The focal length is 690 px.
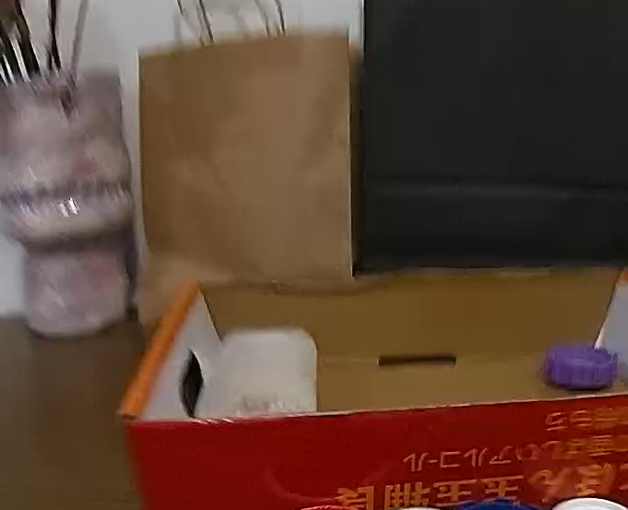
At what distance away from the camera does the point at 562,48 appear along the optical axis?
0.529 m

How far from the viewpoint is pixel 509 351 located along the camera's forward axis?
0.505m

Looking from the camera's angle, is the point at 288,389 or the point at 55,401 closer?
the point at 288,389

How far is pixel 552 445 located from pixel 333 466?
97 millimetres

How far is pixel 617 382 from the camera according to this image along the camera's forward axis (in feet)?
1.464

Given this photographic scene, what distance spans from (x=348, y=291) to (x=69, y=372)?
23.3 cm

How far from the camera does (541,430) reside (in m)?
0.277

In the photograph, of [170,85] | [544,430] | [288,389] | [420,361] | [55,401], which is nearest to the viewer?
[544,430]

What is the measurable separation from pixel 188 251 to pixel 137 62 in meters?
0.195

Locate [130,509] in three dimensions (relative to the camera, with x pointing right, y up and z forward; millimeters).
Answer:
(-98, -126, 330)

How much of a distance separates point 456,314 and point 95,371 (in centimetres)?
28.6

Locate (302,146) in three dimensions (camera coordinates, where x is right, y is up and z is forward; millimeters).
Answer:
(-11, 96, 603)

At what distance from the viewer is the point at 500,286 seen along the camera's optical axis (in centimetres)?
49.7

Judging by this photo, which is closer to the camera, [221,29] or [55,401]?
[55,401]

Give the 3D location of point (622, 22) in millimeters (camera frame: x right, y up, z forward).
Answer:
(248, 207, 517)

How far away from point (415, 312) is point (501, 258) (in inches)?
4.49

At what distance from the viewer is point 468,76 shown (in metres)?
0.544

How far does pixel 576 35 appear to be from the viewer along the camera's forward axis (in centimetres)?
52.5

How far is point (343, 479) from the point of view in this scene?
0.917 feet

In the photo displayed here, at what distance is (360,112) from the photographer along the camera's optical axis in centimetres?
58.4

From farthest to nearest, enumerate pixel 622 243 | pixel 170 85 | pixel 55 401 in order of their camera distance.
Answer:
pixel 170 85
pixel 622 243
pixel 55 401

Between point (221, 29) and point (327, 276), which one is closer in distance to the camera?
point (327, 276)

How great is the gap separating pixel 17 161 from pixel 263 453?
0.421m
